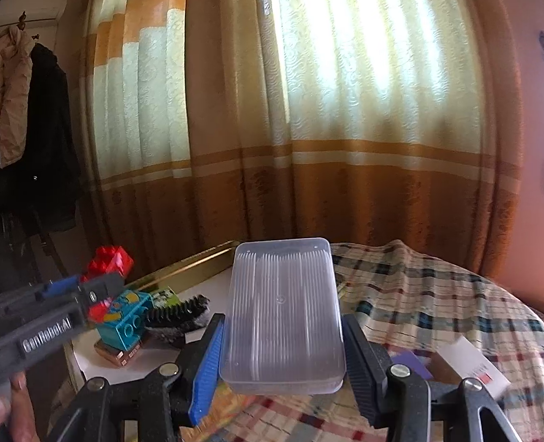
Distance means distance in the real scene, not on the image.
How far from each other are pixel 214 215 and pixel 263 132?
0.295m

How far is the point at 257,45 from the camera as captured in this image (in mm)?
669

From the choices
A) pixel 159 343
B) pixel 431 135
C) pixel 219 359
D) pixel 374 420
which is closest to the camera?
pixel 374 420

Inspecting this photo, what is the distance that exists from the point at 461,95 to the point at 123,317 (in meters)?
0.770

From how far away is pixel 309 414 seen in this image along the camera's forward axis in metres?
0.165

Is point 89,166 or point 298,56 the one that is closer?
point 298,56

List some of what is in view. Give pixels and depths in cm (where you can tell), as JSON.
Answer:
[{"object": "clear box", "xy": [282, 315]}, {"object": "tray", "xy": [191, 266], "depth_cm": 34.7}]

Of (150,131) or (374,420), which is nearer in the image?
(374,420)

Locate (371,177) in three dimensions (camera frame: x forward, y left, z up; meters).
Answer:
(0.626, -0.251, 0.116)

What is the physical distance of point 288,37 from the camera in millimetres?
597

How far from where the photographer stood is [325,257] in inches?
5.08

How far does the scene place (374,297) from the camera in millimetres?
308

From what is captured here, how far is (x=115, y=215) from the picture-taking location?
4.123 feet

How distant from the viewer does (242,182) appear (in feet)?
2.672

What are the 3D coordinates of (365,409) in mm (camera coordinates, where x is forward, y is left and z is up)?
(62, -29, -58)

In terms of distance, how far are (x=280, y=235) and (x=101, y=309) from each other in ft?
2.190

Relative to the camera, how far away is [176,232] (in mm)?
1036

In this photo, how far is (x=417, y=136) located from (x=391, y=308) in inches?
17.49
